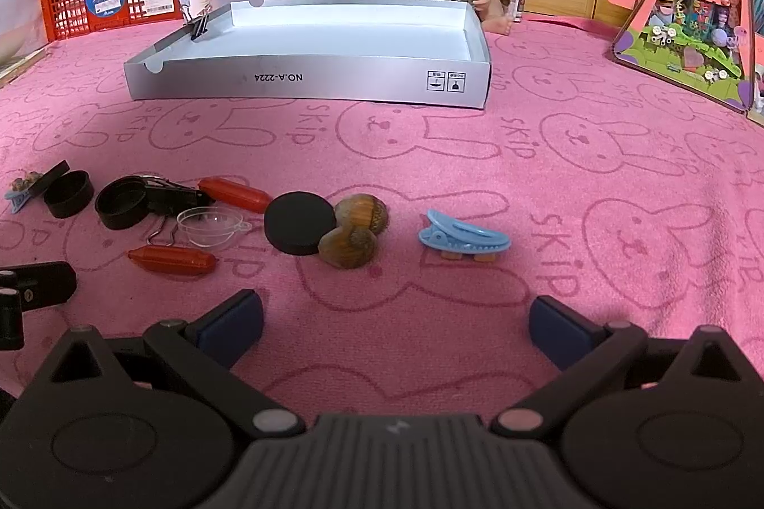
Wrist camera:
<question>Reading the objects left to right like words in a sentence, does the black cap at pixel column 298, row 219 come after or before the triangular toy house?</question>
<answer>before</answer>
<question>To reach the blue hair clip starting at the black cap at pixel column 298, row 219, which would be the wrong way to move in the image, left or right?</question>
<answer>left</answer>
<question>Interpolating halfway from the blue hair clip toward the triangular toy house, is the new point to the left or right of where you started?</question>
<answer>right</answer>
